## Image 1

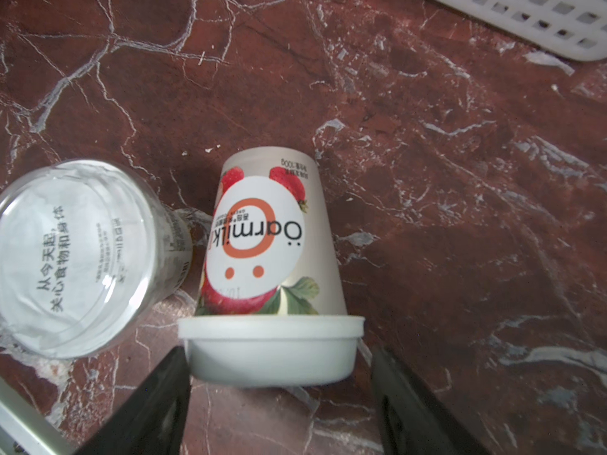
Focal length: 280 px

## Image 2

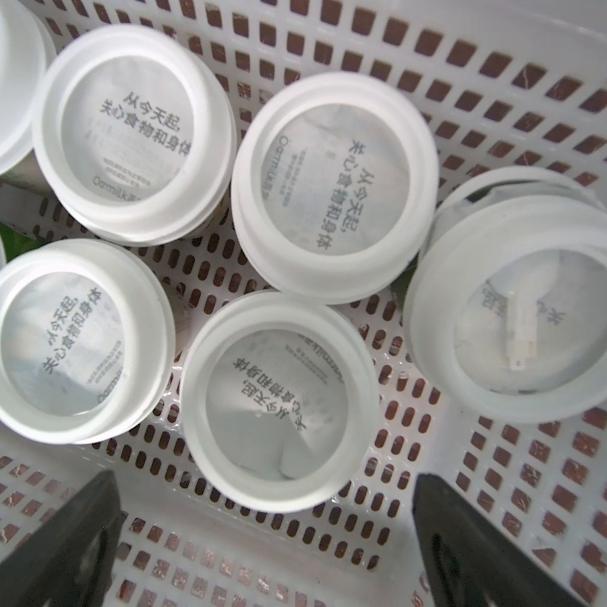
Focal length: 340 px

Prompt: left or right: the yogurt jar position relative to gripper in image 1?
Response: Left

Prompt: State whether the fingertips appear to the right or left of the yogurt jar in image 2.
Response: Right

